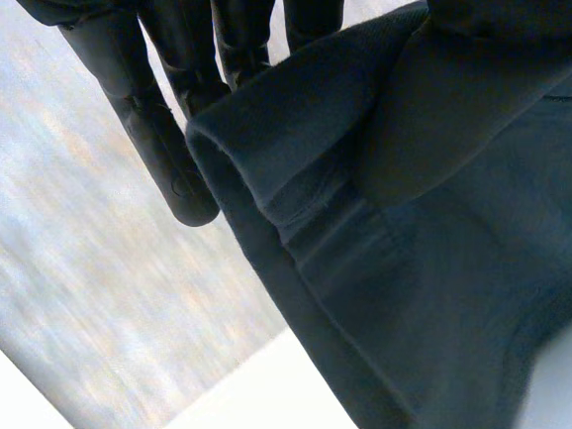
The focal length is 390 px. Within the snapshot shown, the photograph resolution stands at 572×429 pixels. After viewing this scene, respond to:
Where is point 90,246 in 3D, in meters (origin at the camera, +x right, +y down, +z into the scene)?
(-0.298, 0.048, 0.600)

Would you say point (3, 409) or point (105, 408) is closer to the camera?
point (3, 409)

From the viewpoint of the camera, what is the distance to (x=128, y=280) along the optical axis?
0.610 meters

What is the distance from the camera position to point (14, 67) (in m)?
0.576

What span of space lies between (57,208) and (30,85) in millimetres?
184

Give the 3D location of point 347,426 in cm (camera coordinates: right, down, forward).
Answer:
(6.0, 20.5, 36.9)

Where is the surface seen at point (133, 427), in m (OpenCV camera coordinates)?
(-0.242, 0.338, 0.617)

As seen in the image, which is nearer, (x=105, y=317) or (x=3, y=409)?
(x=3, y=409)

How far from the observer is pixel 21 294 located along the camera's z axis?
587mm

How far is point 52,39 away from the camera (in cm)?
58.3

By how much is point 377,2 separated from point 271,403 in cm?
65.1

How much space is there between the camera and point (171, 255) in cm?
61.9

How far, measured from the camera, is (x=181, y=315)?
0.624 m

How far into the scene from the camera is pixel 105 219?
1.975 ft

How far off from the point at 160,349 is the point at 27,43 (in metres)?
0.501

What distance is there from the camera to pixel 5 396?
53.2 cm

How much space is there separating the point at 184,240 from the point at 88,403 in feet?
0.961

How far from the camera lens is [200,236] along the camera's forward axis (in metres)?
0.624

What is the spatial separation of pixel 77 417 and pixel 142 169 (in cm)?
39.6

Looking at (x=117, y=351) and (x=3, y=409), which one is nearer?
(x=3, y=409)

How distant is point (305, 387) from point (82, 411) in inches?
14.67
